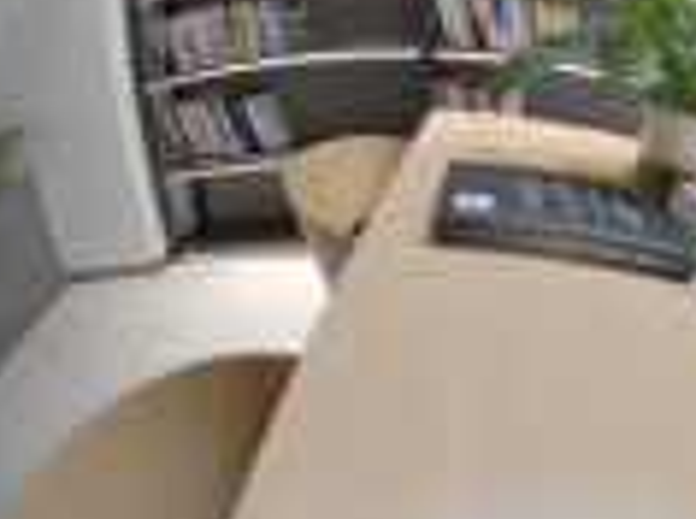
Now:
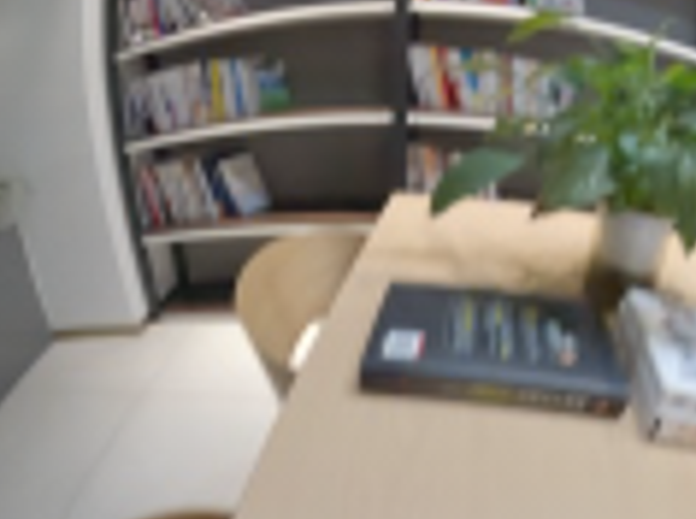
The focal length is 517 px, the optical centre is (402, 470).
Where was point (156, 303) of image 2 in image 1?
[175, 243]
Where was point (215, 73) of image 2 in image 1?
[238, 14]
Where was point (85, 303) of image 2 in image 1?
[103, 245]
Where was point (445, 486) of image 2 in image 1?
[534, 319]
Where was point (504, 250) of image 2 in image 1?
[551, 152]
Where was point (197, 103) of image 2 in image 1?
[220, 43]
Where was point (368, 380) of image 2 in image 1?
[441, 231]
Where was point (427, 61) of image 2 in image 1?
[454, 2]
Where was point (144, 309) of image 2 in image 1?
[163, 248]
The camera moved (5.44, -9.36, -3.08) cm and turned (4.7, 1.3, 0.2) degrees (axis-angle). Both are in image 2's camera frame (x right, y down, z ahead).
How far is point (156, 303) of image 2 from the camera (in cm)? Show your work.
Same point in image 1: (175, 243)
Lens distortion: too large to triangulate
Depth by eye ≈ 206.2 cm
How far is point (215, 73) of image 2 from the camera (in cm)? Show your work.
Same point in image 1: (238, 14)
Lens distortion: too large to triangulate
Depth by eye ≈ 134.8 cm
